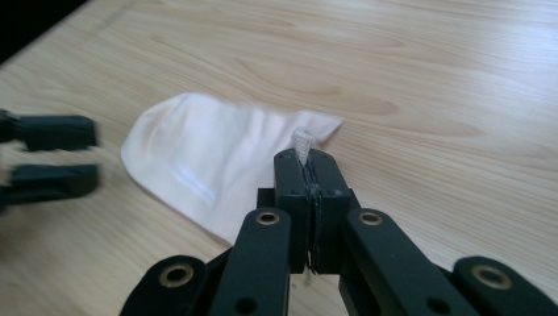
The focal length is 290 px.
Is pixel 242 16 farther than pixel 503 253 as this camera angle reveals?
Yes

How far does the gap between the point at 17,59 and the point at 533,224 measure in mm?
497

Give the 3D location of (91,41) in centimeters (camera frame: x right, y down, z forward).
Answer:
(-21.3, -13.2, 32.3)

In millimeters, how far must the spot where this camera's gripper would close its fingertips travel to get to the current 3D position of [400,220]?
74

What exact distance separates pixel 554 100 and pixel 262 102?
18.4 cm

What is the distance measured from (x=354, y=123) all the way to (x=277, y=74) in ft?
0.261

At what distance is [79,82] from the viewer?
0.284 meters

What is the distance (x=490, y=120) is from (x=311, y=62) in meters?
0.130

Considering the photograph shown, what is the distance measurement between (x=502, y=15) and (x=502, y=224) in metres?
0.171

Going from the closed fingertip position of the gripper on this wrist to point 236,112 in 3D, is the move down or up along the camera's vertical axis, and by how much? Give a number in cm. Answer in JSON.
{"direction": "up", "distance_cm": 4.0}

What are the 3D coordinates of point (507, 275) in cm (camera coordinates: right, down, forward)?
(4.4, 2.3, 5.5)

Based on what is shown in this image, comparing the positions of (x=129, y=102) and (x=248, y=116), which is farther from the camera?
(x=129, y=102)

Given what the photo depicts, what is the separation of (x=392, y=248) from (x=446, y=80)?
17.7 centimetres

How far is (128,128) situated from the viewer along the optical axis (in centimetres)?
23.4

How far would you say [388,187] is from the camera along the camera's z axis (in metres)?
0.163

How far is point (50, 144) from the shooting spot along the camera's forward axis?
17.8 centimetres

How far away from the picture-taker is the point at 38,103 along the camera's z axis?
28.0 cm

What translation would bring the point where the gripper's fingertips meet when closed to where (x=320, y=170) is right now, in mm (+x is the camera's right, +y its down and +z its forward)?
(4, -3, -23)

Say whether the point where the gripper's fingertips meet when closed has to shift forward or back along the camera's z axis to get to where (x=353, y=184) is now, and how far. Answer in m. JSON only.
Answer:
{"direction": "forward", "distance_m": 0.056}

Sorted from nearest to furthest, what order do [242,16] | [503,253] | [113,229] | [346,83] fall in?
[503,253]
[113,229]
[346,83]
[242,16]

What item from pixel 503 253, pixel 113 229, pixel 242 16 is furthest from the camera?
pixel 242 16

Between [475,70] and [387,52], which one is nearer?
[475,70]

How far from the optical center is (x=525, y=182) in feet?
0.489

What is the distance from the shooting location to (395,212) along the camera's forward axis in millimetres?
154

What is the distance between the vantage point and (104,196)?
20.1 centimetres

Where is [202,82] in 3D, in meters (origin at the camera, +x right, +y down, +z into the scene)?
(-0.066, -0.065, 0.246)

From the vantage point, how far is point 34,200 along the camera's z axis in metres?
0.152
